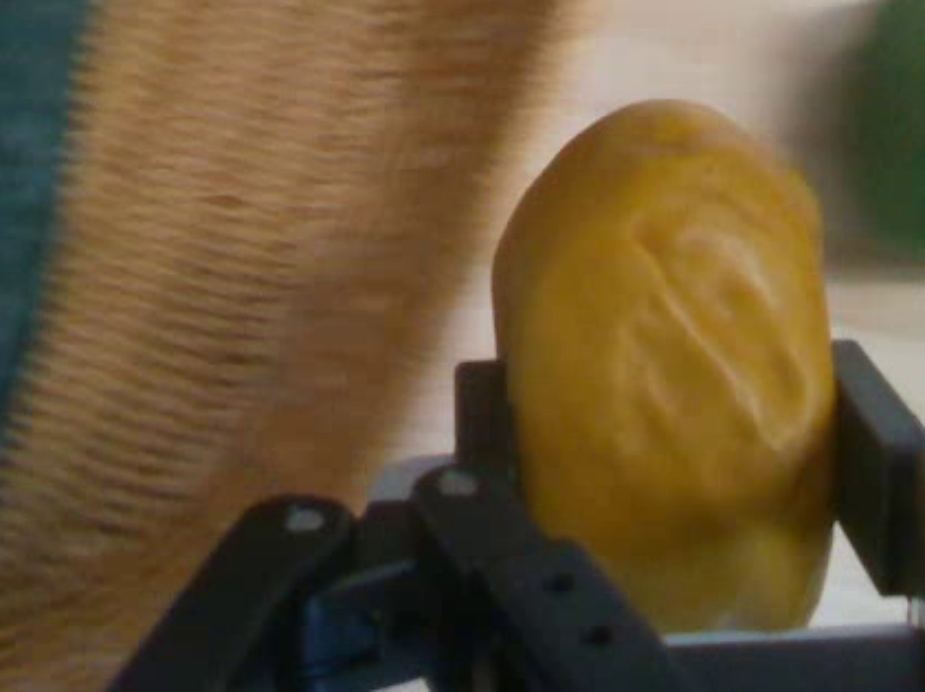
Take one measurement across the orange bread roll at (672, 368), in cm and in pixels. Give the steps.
True span ≈ 4.0 cm
Endpoints: (507, 381), (831, 357)
Apparent span = √((831 − 507)² + (381 − 357)²) = 325 px
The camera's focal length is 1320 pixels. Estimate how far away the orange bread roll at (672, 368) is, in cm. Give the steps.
Distance = focal length × true span ÷ apparent span = 1320 × 4.0 ÷ 325 = 16.2 cm
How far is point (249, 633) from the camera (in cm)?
11.4
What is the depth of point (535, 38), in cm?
32.5
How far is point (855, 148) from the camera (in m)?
0.380
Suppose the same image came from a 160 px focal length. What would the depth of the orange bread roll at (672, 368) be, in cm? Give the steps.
Distance = focal length × true span ÷ apparent span = 160 × 4.0 ÷ 325 = 2.0 cm
